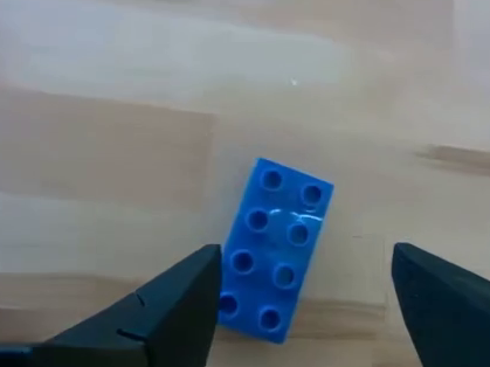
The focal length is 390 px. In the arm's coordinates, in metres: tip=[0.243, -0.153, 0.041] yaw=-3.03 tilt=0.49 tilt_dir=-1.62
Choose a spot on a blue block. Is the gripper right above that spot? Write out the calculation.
Blue block: pixel (277, 249)
Going straight down, the gripper lands at: (300, 261)
Gap right in the picture: about -0.009 m
Gap up in the picture: about 0.004 m
Picture right, in the arm's axes = (cos(yaw), sin(yaw)) = (cos(-3.03), sin(-3.03)) = (-0.994, -0.111)
Picture up, in the arm's axes = (-sin(yaw), cos(yaw)) = (0.111, -0.994)
Move = gap right * picture right + gap up * picture up = -0.009 * (-0.994, -0.111) + 0.004 * (0.111, -0.994) = (0.009, -0.003) m
Goal = tip + move = (0.243, -0.153) + (0.009, -0.003) = (0.252, -0.156) m
Length of the move = sqrt(0.009^2 + (-0.003)^2) = 0.009 m
Lined up (within 0.02 m)? 0.009 < 0.02, so yes
